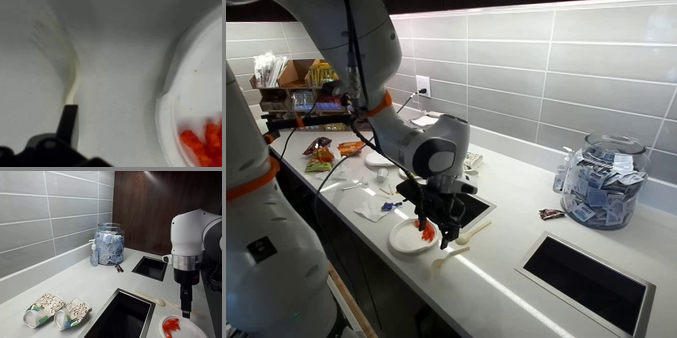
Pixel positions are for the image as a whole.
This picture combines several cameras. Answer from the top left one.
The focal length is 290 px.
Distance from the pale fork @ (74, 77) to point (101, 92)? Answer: Approx. 2.2 centimeters.
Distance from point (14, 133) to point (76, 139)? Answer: Approx. 7.5 centimeters.
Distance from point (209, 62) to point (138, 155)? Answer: Approx. 8.2 centimeters.
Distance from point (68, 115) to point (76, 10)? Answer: Approx. 8.5 centimeters.
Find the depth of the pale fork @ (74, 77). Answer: Approx. 19.9 centimeters.
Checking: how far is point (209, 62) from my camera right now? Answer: Approx. 20.8 centimeters.
